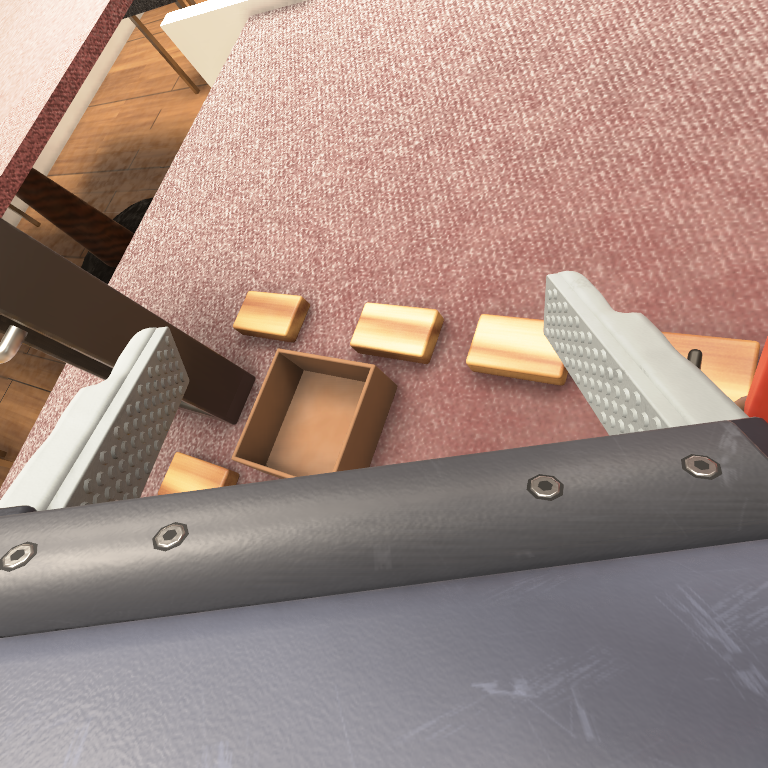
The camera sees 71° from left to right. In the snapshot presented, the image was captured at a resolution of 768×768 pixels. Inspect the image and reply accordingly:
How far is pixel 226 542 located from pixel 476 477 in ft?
0.113

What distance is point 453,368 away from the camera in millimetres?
592

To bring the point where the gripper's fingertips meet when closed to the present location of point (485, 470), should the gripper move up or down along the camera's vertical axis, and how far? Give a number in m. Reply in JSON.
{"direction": "down", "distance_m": 0.029}

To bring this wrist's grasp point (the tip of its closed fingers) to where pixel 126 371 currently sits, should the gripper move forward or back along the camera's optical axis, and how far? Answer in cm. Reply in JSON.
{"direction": "back", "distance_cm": 2.6}

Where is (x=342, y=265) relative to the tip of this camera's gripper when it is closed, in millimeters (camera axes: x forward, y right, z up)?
(565, -49, 144)

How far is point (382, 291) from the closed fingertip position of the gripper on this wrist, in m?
0.526

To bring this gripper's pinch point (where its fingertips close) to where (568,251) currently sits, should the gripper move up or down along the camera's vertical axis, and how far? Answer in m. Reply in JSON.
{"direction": "up", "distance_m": 0.128}

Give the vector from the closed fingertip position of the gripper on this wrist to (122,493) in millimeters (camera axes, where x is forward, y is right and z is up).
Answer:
(-43, -51, -41)

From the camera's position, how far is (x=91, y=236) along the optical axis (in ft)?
7.123

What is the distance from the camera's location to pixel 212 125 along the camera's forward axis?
3.361ft

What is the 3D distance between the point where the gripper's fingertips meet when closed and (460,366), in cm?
43.5

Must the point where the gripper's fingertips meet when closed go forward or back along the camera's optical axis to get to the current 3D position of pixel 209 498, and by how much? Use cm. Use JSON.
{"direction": "back", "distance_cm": 8.6}

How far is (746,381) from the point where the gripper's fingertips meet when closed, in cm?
41.0

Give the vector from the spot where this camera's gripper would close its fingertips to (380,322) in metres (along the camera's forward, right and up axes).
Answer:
(0.466, 0.003, 0.055)

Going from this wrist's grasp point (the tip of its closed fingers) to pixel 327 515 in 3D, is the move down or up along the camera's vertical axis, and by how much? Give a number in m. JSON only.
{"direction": "down", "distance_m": 0.034}

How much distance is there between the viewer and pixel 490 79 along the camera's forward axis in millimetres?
742

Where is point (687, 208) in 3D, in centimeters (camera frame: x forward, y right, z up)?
(54.5, 30.8, 17.8)

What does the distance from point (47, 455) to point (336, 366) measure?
0.497 m

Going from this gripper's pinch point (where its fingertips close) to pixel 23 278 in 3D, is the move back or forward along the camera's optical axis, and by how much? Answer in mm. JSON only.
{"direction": "forward", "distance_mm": 298}

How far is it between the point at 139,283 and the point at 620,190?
760mm
